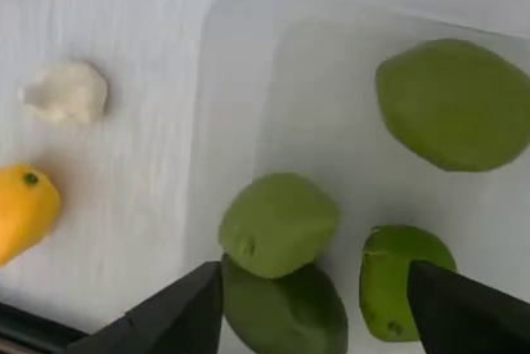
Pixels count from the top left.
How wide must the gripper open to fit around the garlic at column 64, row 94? 1.7 inches
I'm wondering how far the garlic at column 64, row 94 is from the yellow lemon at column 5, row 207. 2.9 inches
